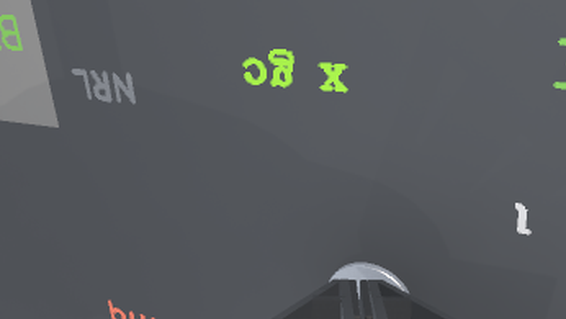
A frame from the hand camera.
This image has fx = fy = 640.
Q1. Which one is more in the foreground, pixel 449,298 or pixel 134,233?
A1. Pixel 449,298.

Q2. Is the camera closer to pixel 223,246 than to pixel 31,226? Write 1 for yes and 0 for no.
A2. 1

Q3. I want to know how far pixel 182,71 is from the camera. I need it in cm.
A3. Around 16.5 centimeters.

Q4. Work out how far pixel 252,167 is from the camera's viewpoint. I need it in cm.
A4. Around 16.7 centimeters.

